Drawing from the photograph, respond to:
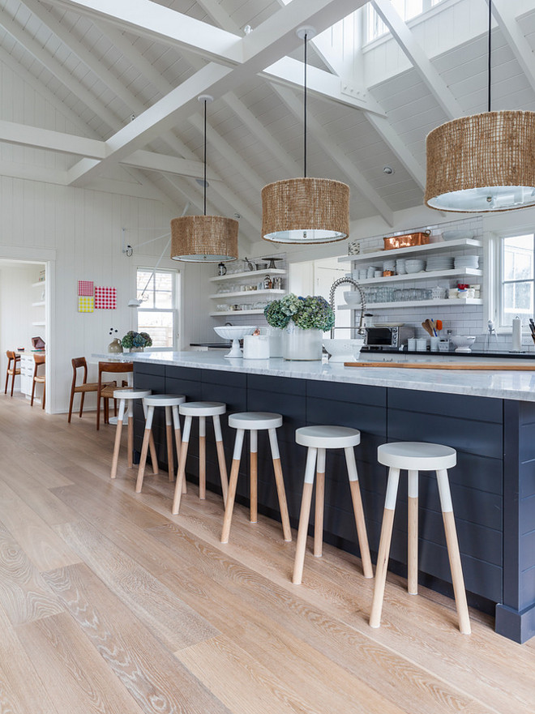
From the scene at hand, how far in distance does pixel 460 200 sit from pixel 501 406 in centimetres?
127

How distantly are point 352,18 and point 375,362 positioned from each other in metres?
3.75

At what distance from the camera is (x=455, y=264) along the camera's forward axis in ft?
17.6

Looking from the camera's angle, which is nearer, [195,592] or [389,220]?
[195,592]

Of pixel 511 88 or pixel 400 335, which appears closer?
pixel 511 88

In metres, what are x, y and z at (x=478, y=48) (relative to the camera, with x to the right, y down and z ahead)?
(1.63, -2.38, 4.16)

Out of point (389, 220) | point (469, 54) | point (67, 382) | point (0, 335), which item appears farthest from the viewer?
point (0, 335)

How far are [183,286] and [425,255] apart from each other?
155 inches

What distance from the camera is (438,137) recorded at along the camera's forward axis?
241 cm

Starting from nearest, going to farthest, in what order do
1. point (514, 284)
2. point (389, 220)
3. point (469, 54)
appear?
point (469, 54) < point (514, 284) < point (389, 220)

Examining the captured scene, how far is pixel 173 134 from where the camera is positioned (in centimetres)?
680

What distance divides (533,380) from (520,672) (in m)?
1.00

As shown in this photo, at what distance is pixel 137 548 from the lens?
2.70 metres

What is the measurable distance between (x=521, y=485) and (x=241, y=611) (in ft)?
3.77

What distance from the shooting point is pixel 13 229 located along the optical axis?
688 centimetres

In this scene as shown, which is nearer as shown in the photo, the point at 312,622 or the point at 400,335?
the point at 312,622

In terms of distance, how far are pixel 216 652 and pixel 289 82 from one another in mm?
4238

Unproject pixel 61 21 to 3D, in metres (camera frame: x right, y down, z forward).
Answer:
(-2.19, -3.56, 5.72)

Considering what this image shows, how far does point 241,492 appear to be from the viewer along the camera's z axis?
10.9 ft

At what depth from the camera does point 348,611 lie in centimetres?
210

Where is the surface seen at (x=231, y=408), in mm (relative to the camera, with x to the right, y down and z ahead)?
(-234, 336, 3492)

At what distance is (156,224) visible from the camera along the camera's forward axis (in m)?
8.07

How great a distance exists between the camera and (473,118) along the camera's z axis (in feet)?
7.47
